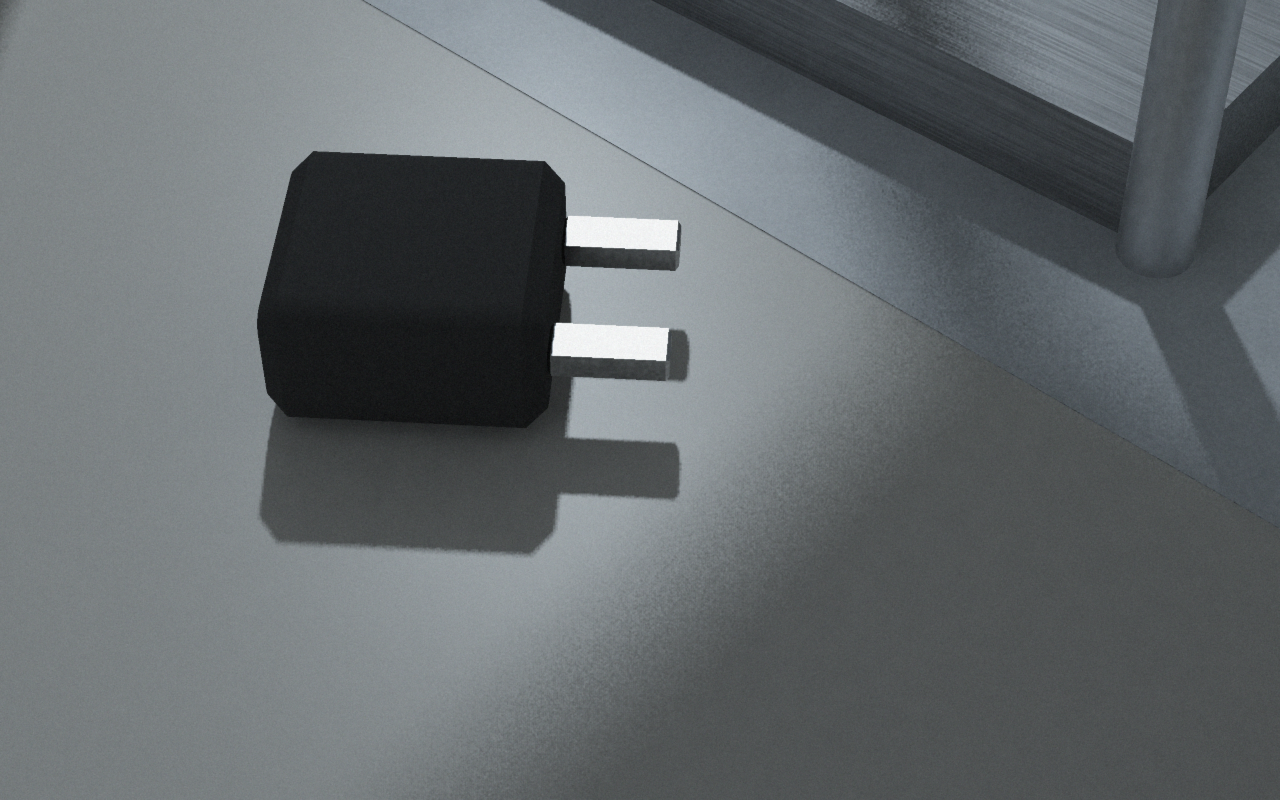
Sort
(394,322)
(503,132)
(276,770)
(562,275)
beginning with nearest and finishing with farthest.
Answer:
(276,770), (394,322), (562,275), (503,132)

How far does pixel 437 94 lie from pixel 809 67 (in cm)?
5.9

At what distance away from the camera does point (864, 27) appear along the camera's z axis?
0.402 m

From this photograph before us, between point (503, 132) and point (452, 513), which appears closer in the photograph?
point (452, 513)

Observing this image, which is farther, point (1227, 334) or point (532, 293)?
point (1227, 334)

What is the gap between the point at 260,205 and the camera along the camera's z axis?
397 mm

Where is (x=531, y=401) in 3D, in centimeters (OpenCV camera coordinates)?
(-1.5, 0.0, 35.8)

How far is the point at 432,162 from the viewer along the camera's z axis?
37.1 cm

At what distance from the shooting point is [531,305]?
352mm

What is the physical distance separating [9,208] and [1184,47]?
0.577 feet

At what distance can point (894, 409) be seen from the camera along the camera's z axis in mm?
367

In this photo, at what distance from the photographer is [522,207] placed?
364 mm

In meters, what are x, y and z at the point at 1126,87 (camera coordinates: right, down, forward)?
(0.072, -0.046, 0.388)

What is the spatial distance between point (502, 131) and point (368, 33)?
34 mm

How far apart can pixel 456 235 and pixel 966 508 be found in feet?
0.260

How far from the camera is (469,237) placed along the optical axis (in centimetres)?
36.0

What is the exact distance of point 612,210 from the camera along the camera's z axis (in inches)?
15.60
